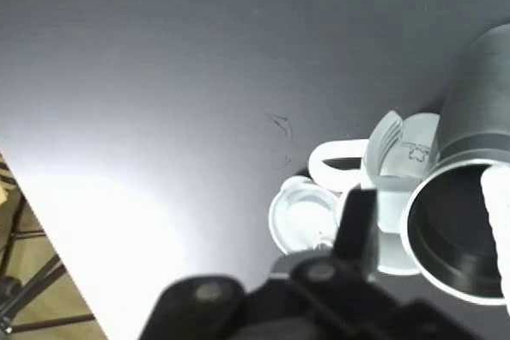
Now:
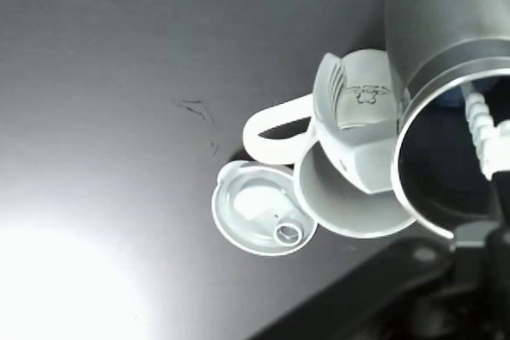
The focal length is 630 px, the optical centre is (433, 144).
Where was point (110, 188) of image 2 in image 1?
[194, 169]
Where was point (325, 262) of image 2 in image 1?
hidden
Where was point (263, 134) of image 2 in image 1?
[326, 161]
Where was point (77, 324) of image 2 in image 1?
[132, 275]
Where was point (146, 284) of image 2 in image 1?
[197, 259]
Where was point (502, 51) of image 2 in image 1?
out of view
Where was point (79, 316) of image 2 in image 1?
[136, 269]
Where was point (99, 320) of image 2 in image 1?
[150, 278]
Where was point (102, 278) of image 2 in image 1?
[164, 242]
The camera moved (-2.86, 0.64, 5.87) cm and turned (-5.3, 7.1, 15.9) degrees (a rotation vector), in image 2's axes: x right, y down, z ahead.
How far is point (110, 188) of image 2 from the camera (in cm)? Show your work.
Same point in image 1: (194, 169)
Lens distortion: small
Without the rotation = (194, 169) rotated by (5.3, -7.1, -15.9) degrees = (111, 190)
Shift in y = 190 - 188 = 2 px, too small to triangulate
Depth by eye ≈ 52.6 cm
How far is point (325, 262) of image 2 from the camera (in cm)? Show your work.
Same point in image 1: hidden, so can't triangulate
Depth by eye ≈ 58.1 cm
